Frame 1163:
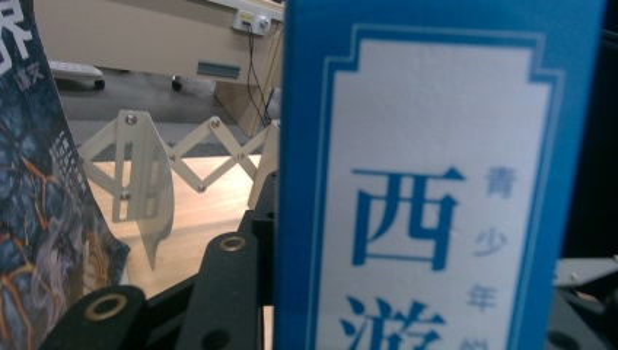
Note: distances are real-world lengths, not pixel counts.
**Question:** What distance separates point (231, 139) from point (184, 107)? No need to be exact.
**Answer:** about 1757 millimetres

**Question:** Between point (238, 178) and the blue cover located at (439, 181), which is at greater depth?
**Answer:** point (238, 178)

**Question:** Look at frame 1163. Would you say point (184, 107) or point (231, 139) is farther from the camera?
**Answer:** point (184, 107)

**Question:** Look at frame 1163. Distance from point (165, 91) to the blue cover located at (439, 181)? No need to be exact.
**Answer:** about 2244 millimetres

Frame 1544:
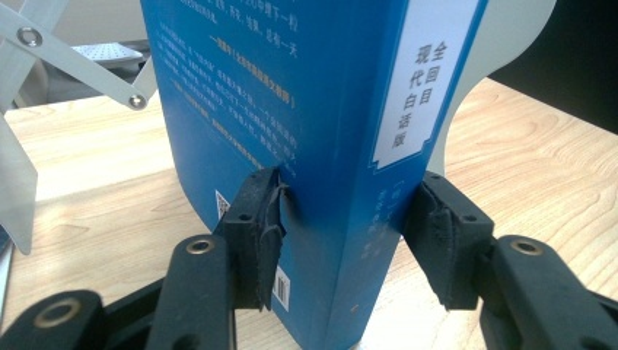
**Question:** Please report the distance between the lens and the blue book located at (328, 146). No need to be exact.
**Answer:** about 69 millimetres

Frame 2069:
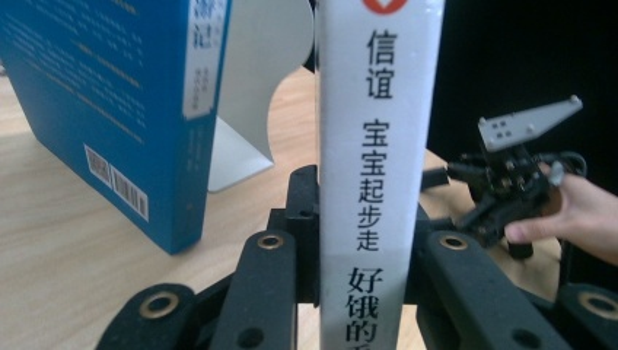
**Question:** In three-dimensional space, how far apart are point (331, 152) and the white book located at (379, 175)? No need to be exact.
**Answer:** about 11 millimetres

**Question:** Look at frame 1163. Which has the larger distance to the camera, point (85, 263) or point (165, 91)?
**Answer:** point (165, 91)

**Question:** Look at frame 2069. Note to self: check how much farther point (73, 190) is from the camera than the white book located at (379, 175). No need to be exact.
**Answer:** about 184 millimetres

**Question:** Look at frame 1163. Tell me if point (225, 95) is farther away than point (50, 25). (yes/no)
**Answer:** yes

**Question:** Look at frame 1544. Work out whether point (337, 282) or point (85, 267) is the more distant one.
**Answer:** point (85, 267)

